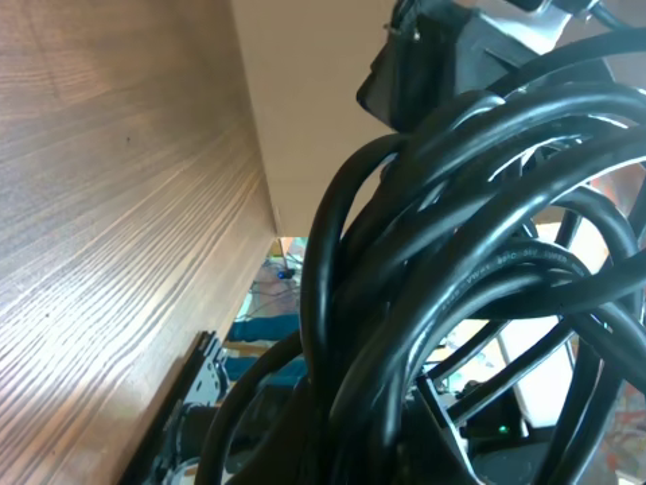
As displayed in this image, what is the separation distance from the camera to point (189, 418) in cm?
53.7

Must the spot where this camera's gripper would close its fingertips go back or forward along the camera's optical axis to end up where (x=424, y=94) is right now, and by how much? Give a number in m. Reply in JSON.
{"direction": "forward", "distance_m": 0.116}

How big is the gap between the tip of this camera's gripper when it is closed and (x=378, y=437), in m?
0.018

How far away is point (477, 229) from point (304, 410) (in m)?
0.045

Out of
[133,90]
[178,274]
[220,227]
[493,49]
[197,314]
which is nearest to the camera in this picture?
[493,49]

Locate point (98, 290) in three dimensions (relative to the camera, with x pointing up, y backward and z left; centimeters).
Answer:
(-4.7, -44.4, 21.8)

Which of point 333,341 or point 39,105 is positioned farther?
point 39,105

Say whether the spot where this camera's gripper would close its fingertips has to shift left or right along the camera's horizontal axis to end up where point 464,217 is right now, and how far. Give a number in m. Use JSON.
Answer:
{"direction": "right", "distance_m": 0.022}

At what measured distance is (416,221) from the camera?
87 millimetres

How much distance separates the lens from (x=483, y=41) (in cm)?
18.3

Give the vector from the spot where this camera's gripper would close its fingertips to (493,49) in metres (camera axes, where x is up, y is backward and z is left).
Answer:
(0.118, -0.089, -0.068)

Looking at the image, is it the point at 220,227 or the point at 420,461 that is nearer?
the point at 420,461

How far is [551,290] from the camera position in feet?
0.306

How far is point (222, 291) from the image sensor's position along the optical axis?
716 mm

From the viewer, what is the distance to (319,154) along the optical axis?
2.886ft

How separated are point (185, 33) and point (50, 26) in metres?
0.251

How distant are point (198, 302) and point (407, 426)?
60.0 cm

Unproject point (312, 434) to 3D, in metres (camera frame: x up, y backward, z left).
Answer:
(-0.030, -0.069, 0.001)

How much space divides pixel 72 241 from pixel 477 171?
414 mm

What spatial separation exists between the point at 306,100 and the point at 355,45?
0.136 meters

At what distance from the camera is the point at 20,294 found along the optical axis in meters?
0.361

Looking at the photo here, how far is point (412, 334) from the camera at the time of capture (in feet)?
0.255

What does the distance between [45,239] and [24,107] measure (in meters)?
0.108

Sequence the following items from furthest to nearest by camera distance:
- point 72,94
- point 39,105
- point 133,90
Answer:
1. point 133,90
2. point 72,94
3. point 39,105

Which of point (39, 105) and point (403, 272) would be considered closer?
point (403, 272)

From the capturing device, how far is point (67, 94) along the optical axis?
413mm

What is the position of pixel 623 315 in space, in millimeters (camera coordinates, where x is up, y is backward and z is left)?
(-18, -99, -73)
